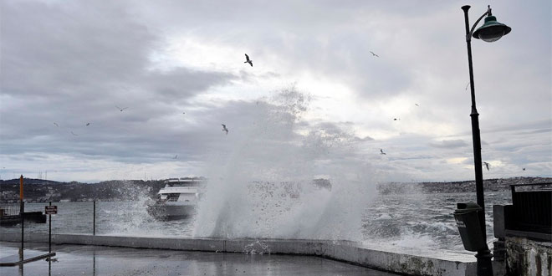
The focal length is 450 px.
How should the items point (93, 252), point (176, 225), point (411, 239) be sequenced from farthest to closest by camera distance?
point (176, 225)
point (411, 239)
point (93, 252)

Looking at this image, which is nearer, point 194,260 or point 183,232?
point 194,260

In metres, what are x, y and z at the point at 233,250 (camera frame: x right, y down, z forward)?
(-1.19, 3.18, 12.80)

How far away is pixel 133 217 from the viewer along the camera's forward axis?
233 ft

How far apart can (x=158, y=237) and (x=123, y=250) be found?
1.09 m

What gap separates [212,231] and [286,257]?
20.8 ft

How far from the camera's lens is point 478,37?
7582 mm

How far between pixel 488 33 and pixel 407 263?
439cm

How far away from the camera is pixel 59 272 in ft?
33.0

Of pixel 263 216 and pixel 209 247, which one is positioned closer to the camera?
pixel 209 247

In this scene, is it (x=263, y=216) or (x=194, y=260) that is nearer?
(x=194, y=260)

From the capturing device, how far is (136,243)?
14391 mm

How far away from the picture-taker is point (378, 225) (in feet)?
109

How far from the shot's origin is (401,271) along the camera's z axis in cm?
880

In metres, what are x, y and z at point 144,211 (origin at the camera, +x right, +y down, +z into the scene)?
(-23.26, 12.92, 79.94)

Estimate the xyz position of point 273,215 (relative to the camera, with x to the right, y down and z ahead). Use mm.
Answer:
(-82, 3050, 17844)

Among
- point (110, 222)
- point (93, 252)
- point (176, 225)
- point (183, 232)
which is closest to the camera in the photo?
point (93, 252)

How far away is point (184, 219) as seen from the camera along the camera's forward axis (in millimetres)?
57062

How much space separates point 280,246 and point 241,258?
123 cm

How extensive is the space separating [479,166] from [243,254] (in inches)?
277

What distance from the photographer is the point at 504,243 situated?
751cm

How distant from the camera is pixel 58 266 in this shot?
1095cm

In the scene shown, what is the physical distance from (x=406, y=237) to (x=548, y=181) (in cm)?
1725
